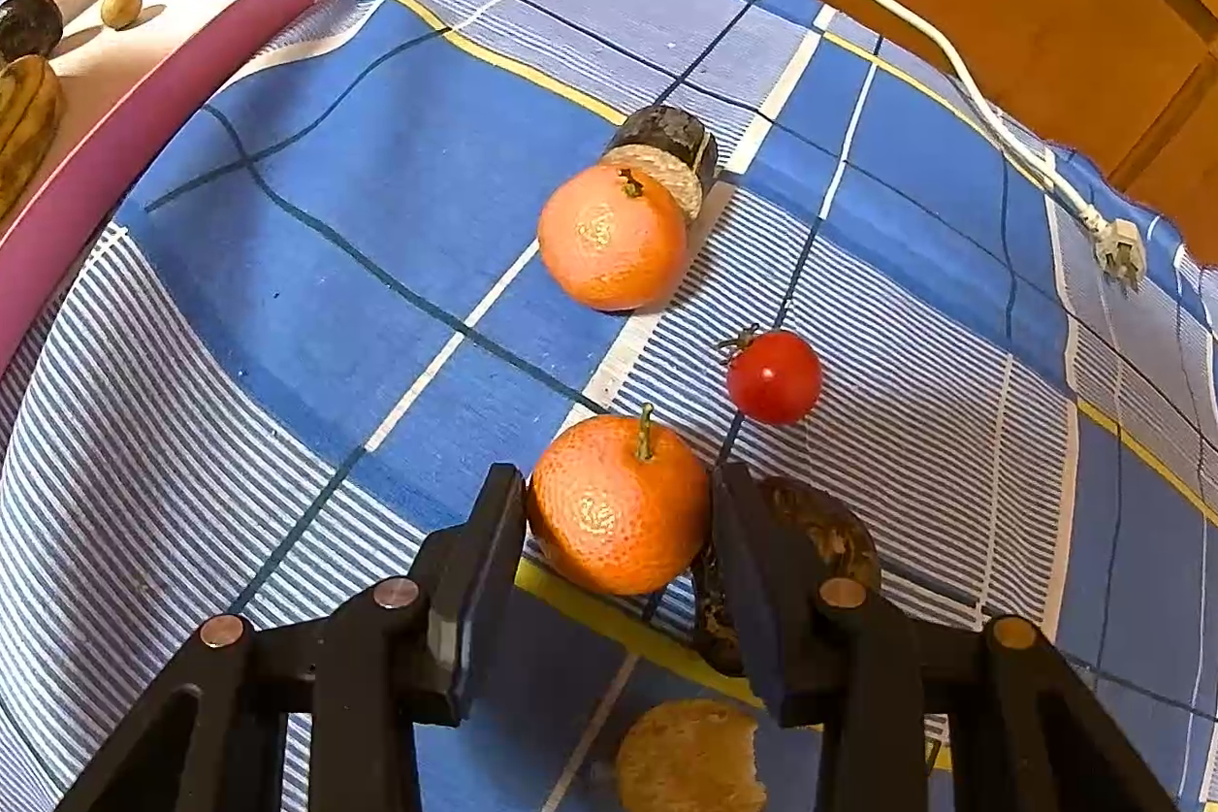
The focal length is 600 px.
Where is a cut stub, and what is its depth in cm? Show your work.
Pixel: (658, 140)
Edges: (623, 122), (712, 182)
Size in the image = √((712 − 623)² + (182 − 122)²) = 107 px
Actual size ≈ 3.3 cm
Distance = focal length × actual size / size in the image = 600 × 3.3 / 107 = 18.5 cm
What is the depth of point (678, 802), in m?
0.084
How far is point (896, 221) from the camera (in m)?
0.225
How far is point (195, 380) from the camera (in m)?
0.123
